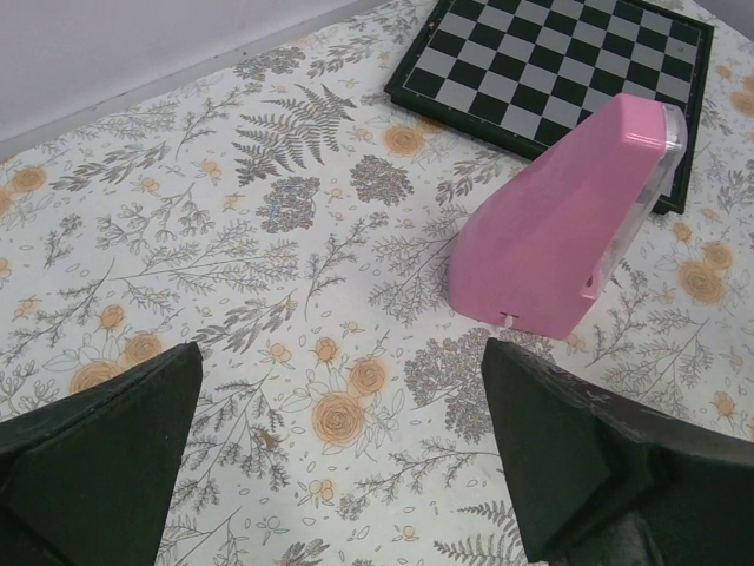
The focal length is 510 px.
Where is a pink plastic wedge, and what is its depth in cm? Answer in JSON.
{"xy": [548, 235], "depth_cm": 33.5}
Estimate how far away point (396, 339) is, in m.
0.418
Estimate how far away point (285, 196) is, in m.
0.471
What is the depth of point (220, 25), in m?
0.533
